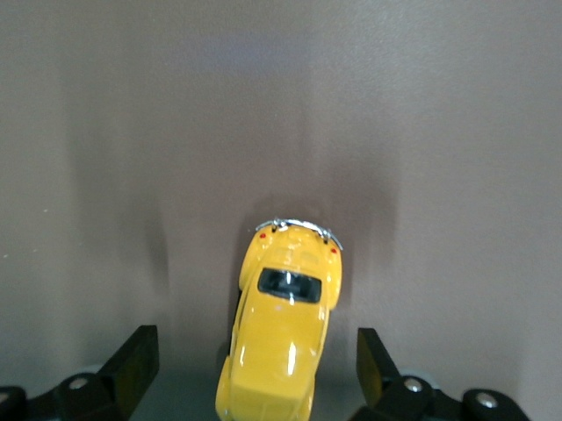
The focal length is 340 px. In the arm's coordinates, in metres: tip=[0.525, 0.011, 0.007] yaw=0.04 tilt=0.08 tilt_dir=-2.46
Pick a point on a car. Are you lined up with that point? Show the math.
Car: pixel (284, 324)
Where the gripper would land: (260, 335)
Offset right in the image ≈ 0.013 m
Offset up in the image ≈ 0.019 m
Image right, in the arm's axes = (cos(yaw), sin(yaw)) = (cos(0.04), sin(0.04)) = (0.999, 0.040)
Image up, in the arm's axes = (-sin(yaw), cos(yaw)) = (-0.040, 0.999)
Move = offset right × image right + offset up × image up = 0.013 × (0.999, 0.040) + 0.019 × (-0.040, 0.999) = (0.012, 0.020) m
New position = tip + move = (0.525, 0.011) + (0.012, 0.020) = (0.537, 0.031) m
Distance to move = √(0.012² + 0.020²) = 0.023 m
Lined up (within 0.02 m)? 0.023 ≥ 0.02, so no
